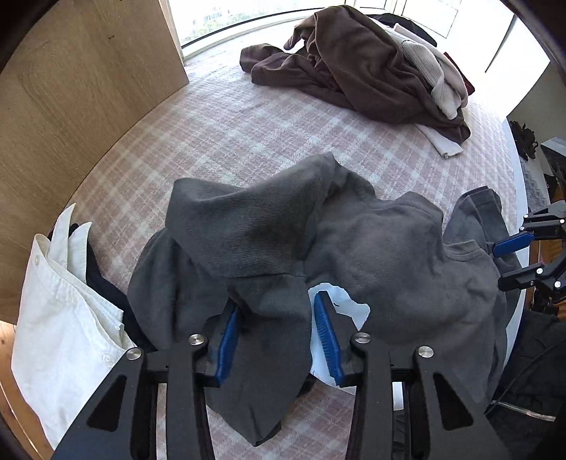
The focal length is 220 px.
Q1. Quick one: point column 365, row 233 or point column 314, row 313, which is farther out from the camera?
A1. Point column 365, row 233

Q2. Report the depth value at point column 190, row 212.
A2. ~4.2 inches

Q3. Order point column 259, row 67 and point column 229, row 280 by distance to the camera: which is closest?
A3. Point column 229, row 280

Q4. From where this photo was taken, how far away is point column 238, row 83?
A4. ~10.3 inches

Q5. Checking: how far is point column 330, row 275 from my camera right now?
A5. ~5.1 inches

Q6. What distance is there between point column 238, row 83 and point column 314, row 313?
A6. ~12.7 inches

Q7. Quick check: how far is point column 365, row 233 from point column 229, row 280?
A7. ~3.7 inches

